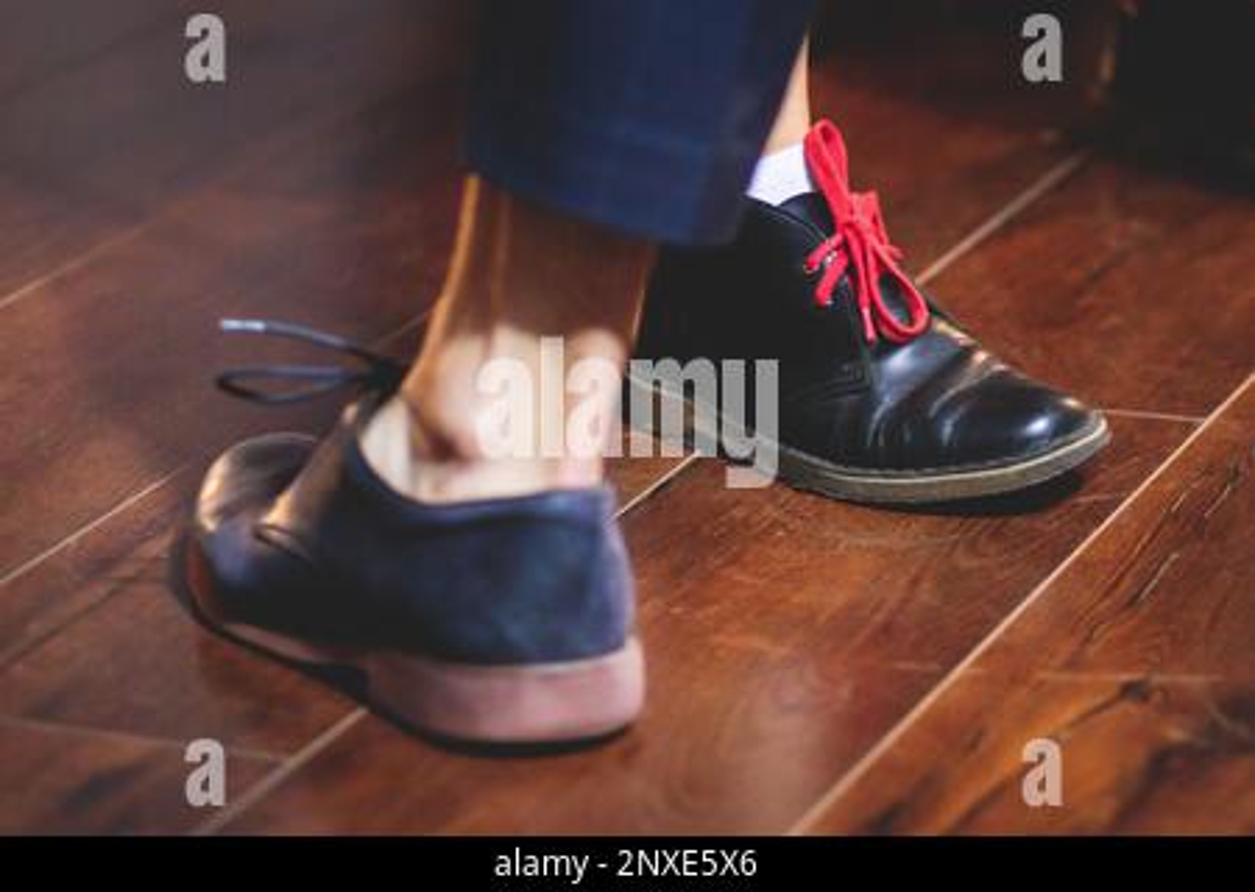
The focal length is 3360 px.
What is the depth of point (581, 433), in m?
1.685
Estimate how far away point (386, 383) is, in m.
1.717
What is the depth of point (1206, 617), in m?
1.789
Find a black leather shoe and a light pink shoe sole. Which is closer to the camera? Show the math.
Black leather shoe: pixel (854, 358), depth ≈ 193.0 cm
Light pink shoe sole: pixel (469, 687), depth ≈ 166.0 cm
Depths: 166.0 < 193.0
Closer to the camera: light pink shoe sole
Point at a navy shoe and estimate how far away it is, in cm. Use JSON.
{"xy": [419, 581], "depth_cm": 167.0}
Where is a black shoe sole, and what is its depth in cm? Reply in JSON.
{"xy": [885, 483], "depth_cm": 191.1}
